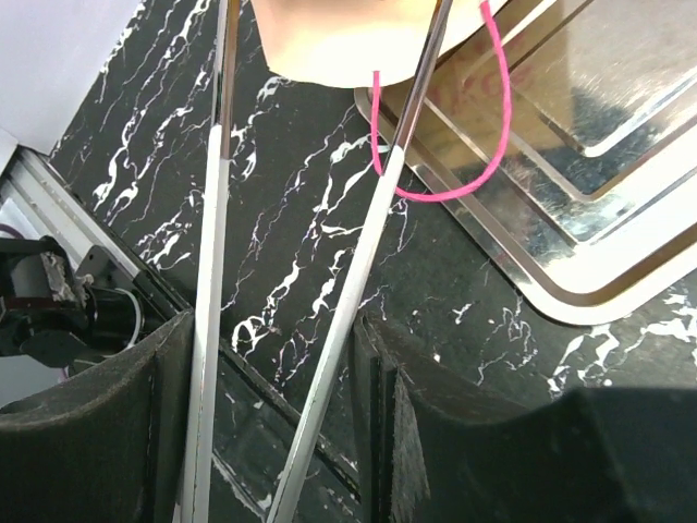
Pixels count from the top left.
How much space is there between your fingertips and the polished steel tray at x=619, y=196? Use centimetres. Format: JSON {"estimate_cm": 25}
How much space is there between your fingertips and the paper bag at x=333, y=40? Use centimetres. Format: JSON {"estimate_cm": 21}
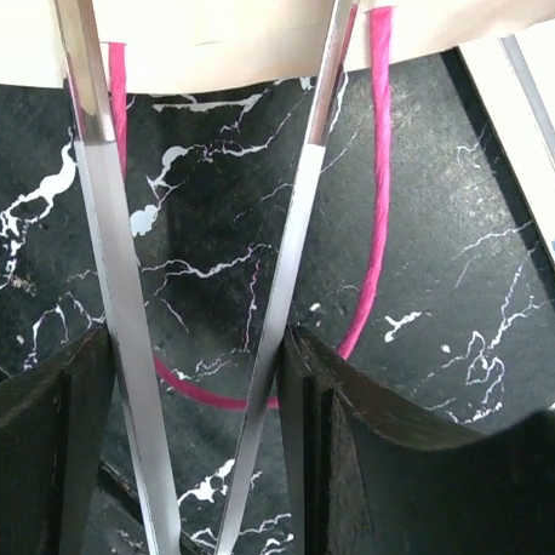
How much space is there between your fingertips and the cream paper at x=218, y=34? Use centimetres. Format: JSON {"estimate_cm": 9}
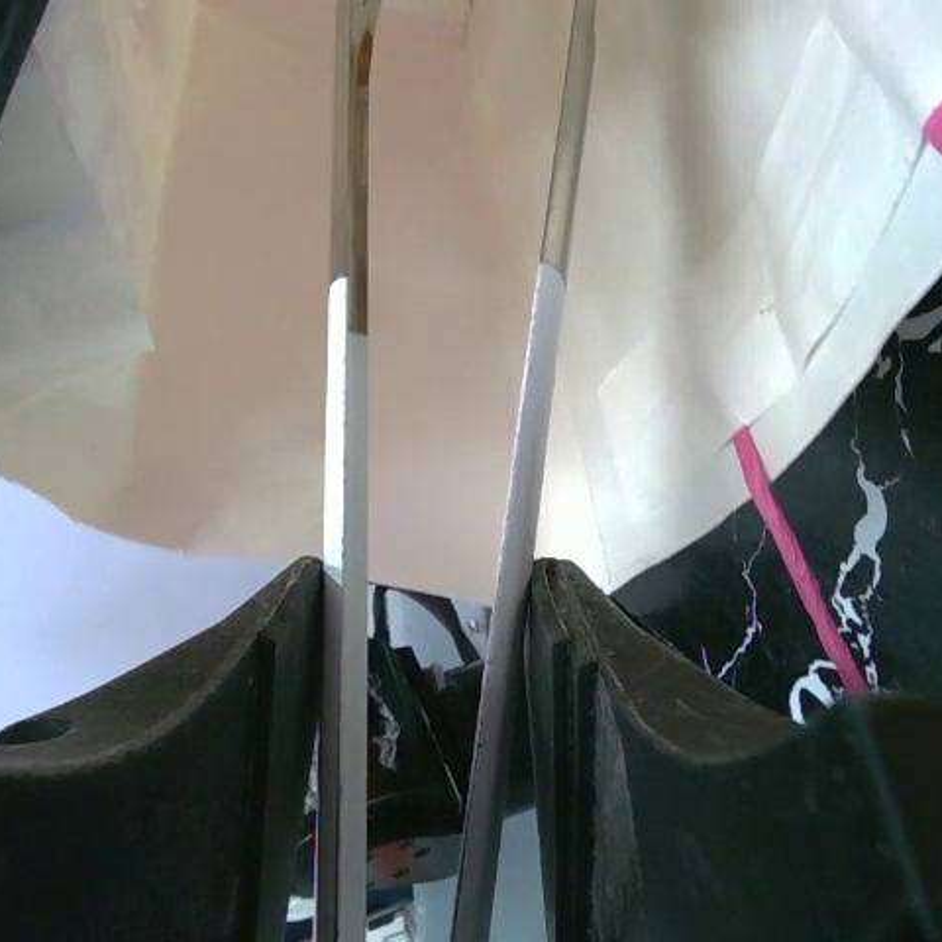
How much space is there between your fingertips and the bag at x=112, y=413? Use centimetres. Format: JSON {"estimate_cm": 9}
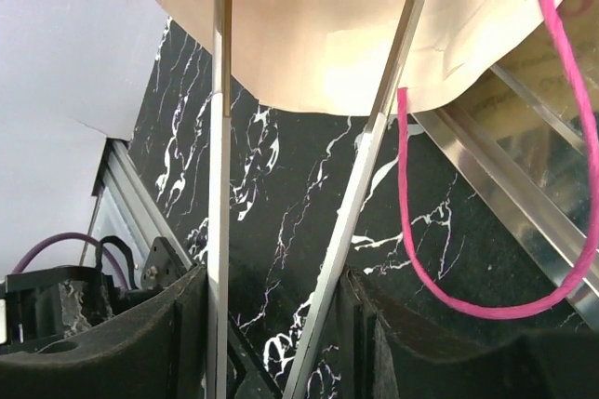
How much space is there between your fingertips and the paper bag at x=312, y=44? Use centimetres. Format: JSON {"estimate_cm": 10}
